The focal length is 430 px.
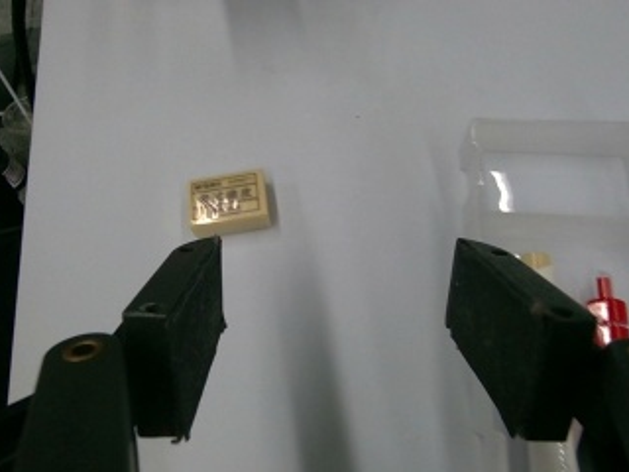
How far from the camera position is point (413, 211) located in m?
0.182

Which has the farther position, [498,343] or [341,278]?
[341,278]

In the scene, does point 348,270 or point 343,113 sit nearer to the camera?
point 348,270

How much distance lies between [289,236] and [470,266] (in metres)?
0.098

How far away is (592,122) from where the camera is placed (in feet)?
0.606

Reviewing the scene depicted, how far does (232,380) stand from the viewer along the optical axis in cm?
15.8

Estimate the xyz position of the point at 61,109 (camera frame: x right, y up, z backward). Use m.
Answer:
(-0.131, 0.066, -0.214)

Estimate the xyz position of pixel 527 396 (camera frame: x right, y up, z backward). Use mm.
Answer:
(35, -26, -72)

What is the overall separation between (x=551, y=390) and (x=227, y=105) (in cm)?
18.5

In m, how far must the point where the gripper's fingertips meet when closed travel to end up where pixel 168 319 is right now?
0.054

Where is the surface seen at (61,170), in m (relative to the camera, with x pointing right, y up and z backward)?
(-0.122, 0.032, -0.199)

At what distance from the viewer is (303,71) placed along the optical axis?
0.708ft

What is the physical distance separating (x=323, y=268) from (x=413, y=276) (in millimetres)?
36

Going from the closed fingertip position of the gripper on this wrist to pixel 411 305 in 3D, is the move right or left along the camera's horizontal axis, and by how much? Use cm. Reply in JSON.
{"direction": "right", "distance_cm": 3.4}

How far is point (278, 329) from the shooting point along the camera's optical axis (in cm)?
16.5

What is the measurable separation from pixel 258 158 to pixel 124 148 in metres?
0.067

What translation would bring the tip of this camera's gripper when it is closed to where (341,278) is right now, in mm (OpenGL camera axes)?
(7, -10, -59)

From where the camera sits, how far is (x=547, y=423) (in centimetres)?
7.2

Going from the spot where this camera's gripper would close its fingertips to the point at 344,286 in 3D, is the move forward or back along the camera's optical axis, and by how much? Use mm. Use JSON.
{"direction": "forward", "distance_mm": 58}

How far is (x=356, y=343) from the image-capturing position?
0.529 ft

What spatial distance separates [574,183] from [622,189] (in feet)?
0.059

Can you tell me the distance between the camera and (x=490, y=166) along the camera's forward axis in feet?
0.620

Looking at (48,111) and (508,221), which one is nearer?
(508,221)

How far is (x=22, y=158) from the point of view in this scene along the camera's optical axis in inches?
38.31

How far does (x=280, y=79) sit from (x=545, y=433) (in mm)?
189

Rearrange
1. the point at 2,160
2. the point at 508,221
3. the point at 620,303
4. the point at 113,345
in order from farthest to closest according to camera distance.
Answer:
the point at 2,160
the point at 508,221
the point at 620,303
the point at 113,345

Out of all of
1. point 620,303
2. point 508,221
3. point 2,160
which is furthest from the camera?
point 2,160
